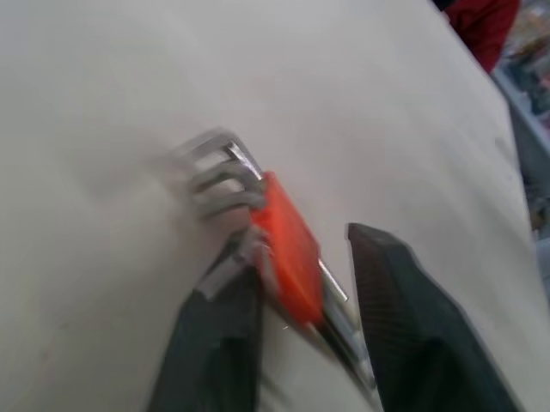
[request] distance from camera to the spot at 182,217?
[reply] 9.3 cm
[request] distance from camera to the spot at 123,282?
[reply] 7.5 cm
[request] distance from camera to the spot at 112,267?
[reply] 7.6 cm
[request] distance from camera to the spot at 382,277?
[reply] 7.1 cm
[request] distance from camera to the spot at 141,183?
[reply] 9.0 cm
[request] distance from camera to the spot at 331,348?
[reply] 9.4 cm
